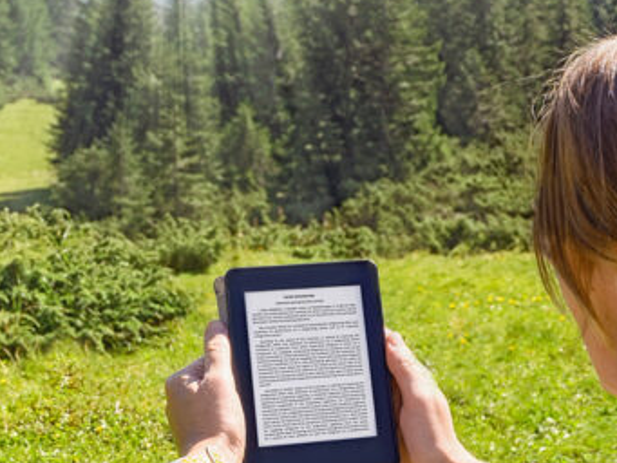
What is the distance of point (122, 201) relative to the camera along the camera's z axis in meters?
16.6

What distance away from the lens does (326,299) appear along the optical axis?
1693 mm

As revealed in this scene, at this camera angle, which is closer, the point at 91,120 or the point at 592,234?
the point at 592,234

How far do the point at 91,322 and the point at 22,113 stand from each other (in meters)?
11.5

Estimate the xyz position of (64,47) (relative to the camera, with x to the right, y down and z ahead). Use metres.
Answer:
(-3.19, -2.41, 18.96)

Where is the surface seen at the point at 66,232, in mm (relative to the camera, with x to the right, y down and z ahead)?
(-2109, 7, 12623)

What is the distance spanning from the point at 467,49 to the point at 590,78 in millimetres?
17905

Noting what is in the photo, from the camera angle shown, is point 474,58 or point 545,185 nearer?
point 545,185

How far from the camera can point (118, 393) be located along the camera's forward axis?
8004 mm

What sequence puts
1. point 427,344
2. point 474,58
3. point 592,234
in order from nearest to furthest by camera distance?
point 592,234, point 427,344, point 474,58

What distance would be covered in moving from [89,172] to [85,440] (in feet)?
33.5

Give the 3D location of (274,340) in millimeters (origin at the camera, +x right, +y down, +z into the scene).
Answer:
(-39, 125, 1645)

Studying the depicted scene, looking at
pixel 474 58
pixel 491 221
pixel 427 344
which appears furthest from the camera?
pixel 474 58

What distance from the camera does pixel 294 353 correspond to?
1.65 m

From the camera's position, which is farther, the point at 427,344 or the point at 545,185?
the point at 427,344

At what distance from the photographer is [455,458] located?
1.70 meters

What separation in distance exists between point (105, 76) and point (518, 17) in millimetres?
5533

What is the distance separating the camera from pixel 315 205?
17.3 metres

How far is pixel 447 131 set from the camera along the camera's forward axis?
18497mm

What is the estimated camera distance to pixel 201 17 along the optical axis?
19.2m

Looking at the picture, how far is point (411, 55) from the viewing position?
59.9ft

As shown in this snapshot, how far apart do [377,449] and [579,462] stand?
14.4 ft

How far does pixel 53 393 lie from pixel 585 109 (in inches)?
274
